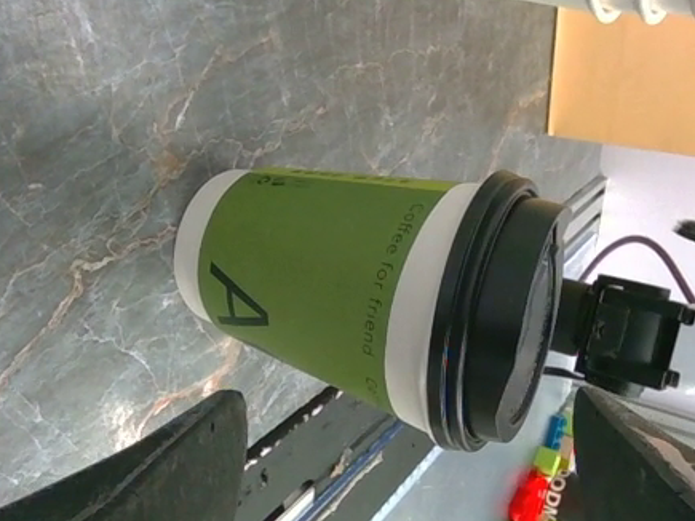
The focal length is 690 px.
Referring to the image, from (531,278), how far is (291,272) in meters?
0.075

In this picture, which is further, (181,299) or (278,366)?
(278,366)

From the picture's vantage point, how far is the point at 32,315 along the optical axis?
210 mm

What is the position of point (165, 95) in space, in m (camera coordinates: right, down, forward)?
(-0.058, -0.053, 0.235)

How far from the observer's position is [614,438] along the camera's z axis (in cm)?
10.8

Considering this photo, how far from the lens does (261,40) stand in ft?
0.876

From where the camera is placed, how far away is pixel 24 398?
21.4cm

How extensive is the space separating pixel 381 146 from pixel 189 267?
0.474 ft

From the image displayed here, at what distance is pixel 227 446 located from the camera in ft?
0.431

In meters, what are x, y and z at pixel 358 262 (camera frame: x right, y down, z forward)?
(0.004, 0.001, 0.204)

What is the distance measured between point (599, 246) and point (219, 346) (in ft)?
2.261

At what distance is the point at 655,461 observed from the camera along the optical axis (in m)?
0.092

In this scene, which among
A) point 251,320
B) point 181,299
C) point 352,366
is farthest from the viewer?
point 181,299

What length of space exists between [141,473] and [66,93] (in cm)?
14.4

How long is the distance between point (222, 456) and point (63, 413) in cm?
12.0

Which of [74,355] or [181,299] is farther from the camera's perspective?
[181,299]

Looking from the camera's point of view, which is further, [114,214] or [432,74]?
[432,74]

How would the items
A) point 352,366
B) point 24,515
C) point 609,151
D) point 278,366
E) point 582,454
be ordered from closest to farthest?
point 24,515
point 582,454
point 352,366
point 278,366
point 609,151

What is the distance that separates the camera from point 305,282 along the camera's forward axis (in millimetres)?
214

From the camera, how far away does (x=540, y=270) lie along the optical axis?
19.3cm

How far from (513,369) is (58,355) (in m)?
0.139

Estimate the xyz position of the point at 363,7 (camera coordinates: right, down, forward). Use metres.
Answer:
(0.008, -0.113, 0.318)

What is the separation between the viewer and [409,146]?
0.381 meters
